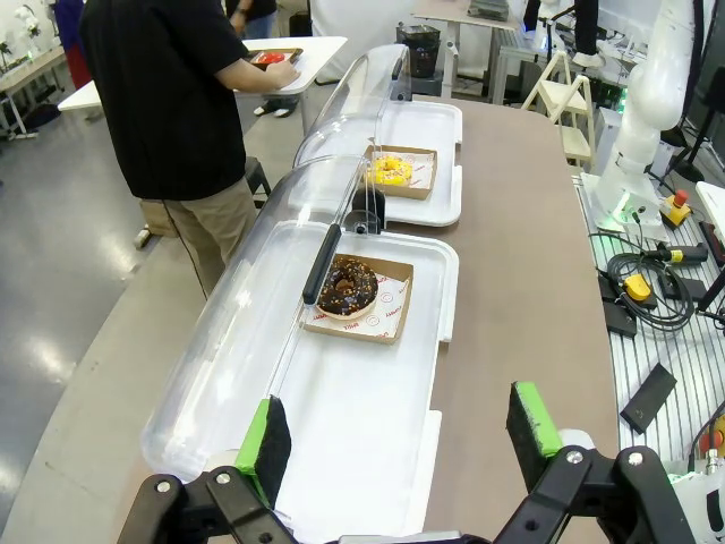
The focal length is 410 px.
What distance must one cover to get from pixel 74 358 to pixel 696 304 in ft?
7.237

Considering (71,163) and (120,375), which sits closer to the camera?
(120,375)

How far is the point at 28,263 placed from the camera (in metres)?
1.863

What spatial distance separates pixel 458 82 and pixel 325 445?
3.273 meters

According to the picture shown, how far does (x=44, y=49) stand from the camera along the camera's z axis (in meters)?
2.688

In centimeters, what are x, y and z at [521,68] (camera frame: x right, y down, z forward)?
(118.0, -153.2, 259.7)

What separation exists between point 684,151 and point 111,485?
143.96 inches

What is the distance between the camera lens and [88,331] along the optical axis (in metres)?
1.581

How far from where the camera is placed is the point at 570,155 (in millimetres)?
1770

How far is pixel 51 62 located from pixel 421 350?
389.2cm

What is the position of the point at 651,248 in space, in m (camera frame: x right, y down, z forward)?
(0.725, -0.070, 0.844)

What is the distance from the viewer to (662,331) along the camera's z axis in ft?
2.298

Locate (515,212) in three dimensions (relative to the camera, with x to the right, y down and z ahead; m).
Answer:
(0.285, -0.119, 0.715)

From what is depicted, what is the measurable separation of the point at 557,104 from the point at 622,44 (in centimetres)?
91.1

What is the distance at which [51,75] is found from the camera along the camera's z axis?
10.782ft

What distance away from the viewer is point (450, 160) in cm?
80.2

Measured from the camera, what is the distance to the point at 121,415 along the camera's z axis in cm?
133.7

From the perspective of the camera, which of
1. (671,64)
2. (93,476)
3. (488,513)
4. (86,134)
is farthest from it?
(86,134)

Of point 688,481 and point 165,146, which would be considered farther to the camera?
point 165,146

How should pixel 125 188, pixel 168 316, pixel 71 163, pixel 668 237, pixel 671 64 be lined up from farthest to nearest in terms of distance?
pixel 71 163, pixel 125 188, pixel 168 316, pixel 668 237, pixel 671 64

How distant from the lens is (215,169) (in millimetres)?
861

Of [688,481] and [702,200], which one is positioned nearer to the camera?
[688,481]

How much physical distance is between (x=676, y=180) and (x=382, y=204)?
9.456 ft
